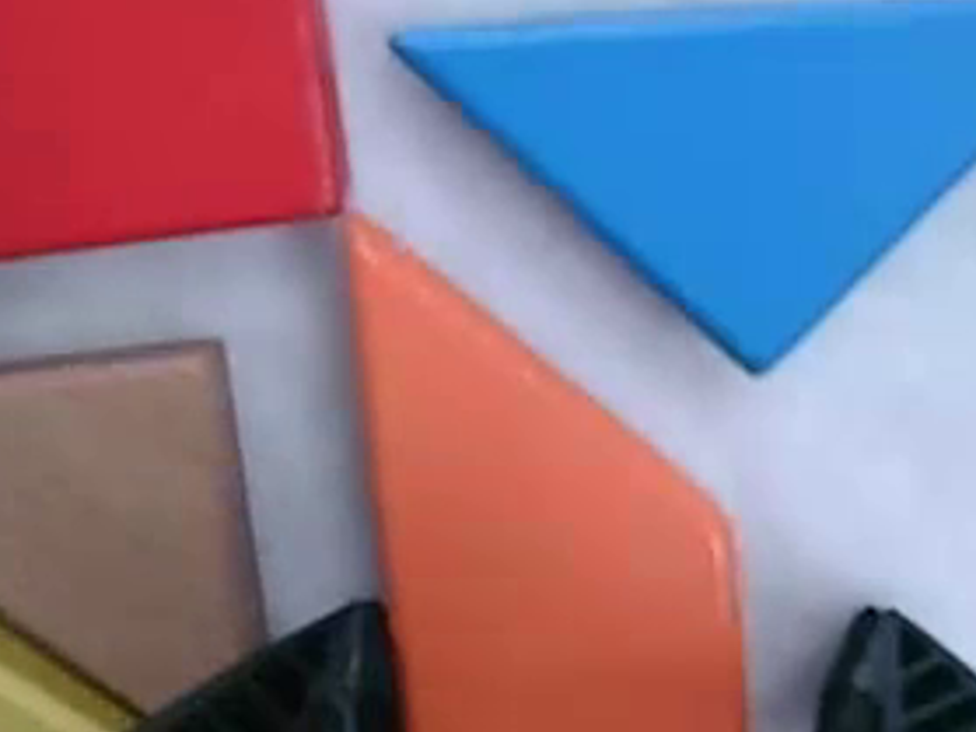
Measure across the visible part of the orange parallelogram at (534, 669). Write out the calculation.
True size ≈ 2.6 cm
Edges: (405, 684), (742, 646)
Apparent size = √((742 - 405)² + (684 - 646)²) = 339 px
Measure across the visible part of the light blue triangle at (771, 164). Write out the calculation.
True size ≈ 2.4 cm
Edges: (761, 6), (785, 356)
Apparent size = √((785 - 761)² + (356 - 6)²) = 351 px
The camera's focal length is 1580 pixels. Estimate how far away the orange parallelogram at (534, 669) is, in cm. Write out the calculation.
Distance = focal length · true size / apparent size = 1580 · 2.6 / 339 = 12.1 cm
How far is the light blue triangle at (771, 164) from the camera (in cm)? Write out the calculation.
Distance = focal length · true size / apparent size = 1580 · 2.4 / 351 = 10.8 cm
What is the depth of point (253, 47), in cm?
10.5
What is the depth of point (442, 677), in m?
0.122
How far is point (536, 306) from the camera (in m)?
0.120
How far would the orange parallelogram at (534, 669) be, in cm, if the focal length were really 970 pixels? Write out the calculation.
Distance = focal length · true size / apparent size = 970 · 2.6 / 339 = 7.4 cm
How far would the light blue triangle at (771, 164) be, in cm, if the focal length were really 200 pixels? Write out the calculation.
Distance = focal length · true size / apparent size = 200 · 2.4 / 351 = 1.4 cm
